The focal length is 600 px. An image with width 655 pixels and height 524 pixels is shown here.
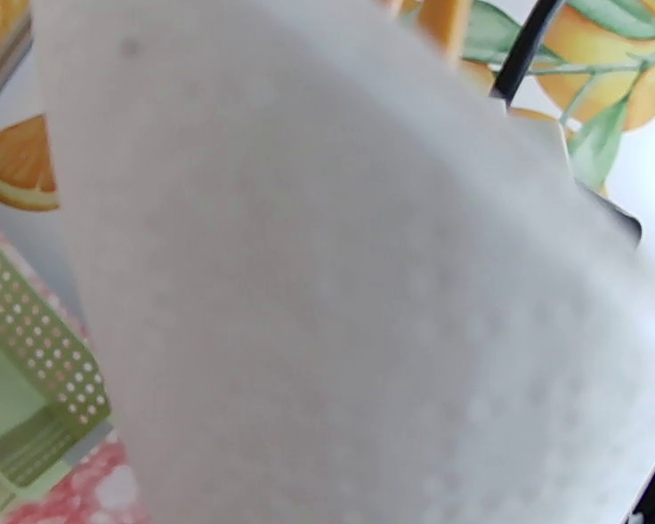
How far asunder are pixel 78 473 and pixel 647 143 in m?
0.731

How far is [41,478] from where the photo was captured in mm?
356

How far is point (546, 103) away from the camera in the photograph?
665 millimetres

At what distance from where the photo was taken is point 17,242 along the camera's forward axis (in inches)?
29.66

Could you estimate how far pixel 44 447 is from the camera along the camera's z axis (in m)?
0.484

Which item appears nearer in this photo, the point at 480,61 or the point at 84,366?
the point at 84,366

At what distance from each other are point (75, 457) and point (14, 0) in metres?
0.566

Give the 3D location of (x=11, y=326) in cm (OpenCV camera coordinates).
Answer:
(-30.8, 6.9, 52.5)

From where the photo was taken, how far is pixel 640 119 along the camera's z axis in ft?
2.151

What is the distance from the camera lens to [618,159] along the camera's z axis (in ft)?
2.187

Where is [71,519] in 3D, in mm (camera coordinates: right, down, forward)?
(-216, 225, 440)

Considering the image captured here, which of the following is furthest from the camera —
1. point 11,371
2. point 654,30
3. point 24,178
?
point 24,178

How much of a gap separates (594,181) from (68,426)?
0.646 metres

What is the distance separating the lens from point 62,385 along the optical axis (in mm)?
529

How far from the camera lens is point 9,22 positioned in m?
0.660

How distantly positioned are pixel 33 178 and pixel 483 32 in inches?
24.09

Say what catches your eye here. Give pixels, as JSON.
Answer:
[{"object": "paper napkin", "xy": [337, 274]}]
